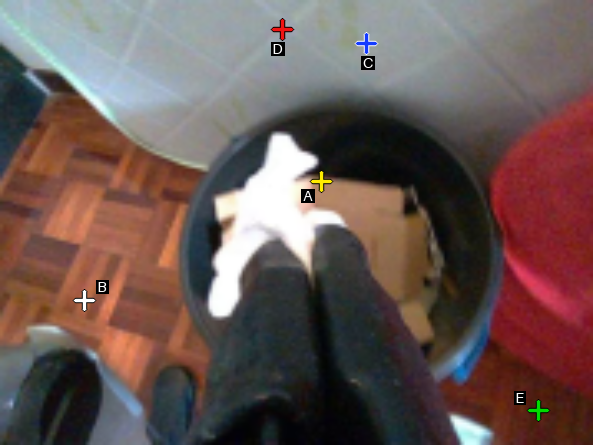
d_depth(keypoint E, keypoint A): 3 inches
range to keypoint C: 14 inches
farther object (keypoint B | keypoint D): keypoint B
